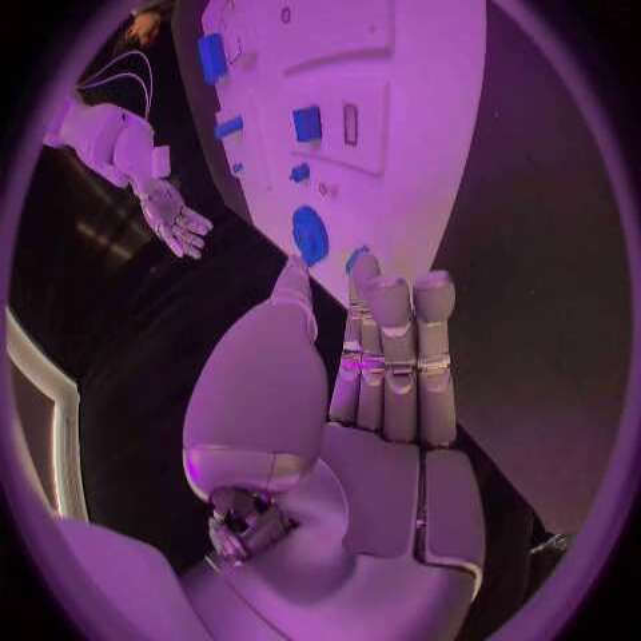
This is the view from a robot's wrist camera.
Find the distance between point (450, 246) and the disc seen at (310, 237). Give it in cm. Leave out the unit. 15.6
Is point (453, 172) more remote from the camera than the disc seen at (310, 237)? no
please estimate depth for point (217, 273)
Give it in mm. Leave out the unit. 1185
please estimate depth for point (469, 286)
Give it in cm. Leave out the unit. 10.9
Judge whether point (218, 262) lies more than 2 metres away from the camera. no
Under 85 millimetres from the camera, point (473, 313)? no
